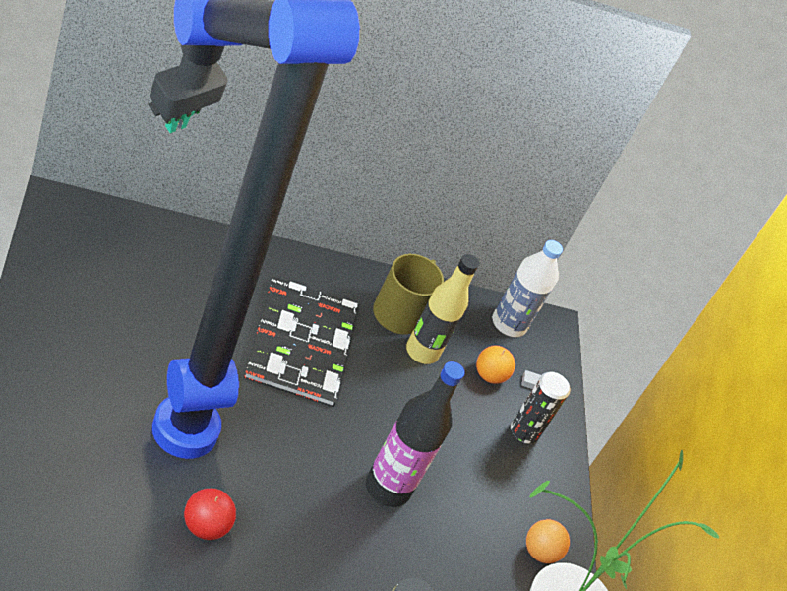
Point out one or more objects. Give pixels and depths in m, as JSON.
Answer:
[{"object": "bottle", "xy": [414, 441], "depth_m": 2.174}, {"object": "can", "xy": [540, 408], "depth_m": 2.396}]

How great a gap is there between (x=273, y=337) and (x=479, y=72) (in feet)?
1.954

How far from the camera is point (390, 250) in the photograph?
9.603ft

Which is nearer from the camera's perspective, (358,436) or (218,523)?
(218,523)

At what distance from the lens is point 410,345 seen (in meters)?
2.505

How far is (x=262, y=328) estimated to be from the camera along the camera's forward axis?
7.974 feet

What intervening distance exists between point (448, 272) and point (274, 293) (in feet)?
1.868

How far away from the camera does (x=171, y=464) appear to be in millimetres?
2219

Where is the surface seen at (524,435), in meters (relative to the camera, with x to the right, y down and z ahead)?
(0.216, 0.231, 2.449)

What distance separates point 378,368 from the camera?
2.470m

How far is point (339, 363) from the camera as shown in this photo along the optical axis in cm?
243.4

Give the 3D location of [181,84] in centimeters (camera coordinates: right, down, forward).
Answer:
(-30.0, -29.8, 210.6)

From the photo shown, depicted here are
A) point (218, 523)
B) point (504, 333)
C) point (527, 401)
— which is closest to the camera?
point (218, 523)

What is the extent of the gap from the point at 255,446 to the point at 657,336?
179.2 cm

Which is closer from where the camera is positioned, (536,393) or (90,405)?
(90,405)

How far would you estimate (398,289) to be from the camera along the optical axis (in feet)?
8.100

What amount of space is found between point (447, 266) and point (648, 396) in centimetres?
46.8

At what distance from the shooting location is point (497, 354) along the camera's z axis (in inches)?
98.25
